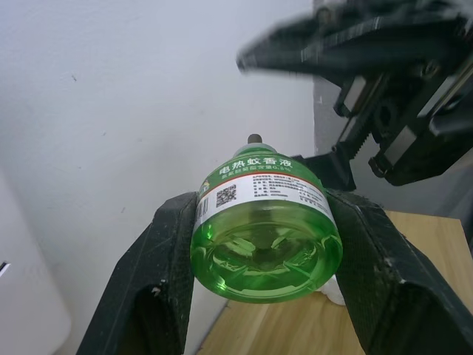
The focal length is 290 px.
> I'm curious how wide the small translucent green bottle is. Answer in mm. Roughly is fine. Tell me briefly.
The real-world width of the small translucent green bottle is close to 44 millimetres.
